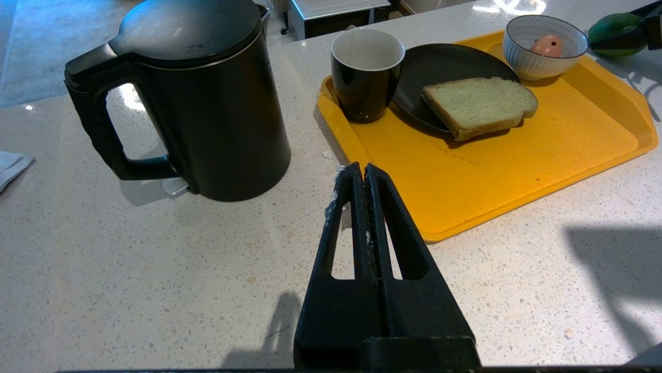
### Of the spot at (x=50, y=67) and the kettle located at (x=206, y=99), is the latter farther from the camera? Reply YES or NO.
NO

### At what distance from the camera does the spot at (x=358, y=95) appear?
0.420 meters

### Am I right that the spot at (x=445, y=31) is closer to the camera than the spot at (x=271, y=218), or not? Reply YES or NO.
NO

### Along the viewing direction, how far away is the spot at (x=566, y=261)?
0.363 meters

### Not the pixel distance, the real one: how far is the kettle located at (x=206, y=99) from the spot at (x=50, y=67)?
2.198 meters

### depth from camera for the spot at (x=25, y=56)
1.882 meters

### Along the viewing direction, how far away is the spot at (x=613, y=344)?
0.316 meters

